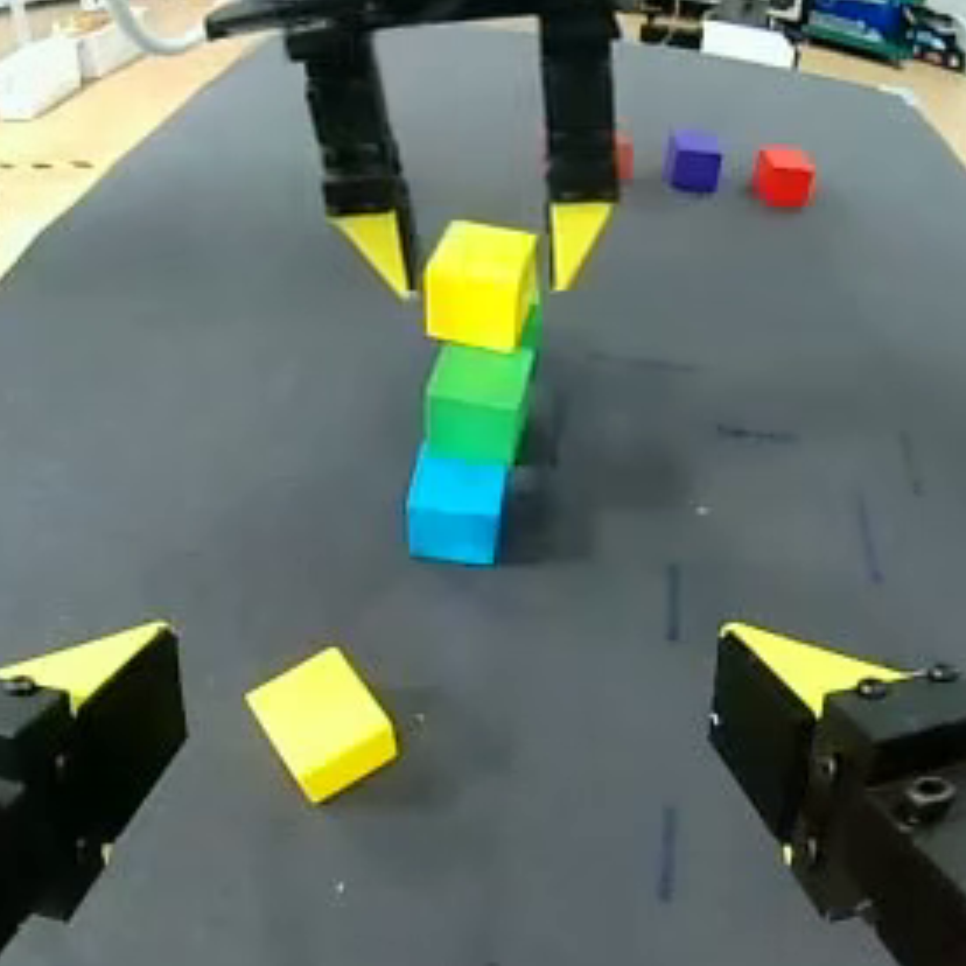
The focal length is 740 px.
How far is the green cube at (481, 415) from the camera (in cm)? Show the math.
Actual size ≈ 3.7 cm
Opposite edges: (481, 351), (481, 463)
Size in pixels = 463 − 351 = 112 px
Distance from the camera = focal length × actual size ÷ size in pixels = 740 × 3.7 ÷ 112 = 24.4 cm
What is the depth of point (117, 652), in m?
0.09
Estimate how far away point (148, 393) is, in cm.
31.2
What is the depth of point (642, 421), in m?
0.31
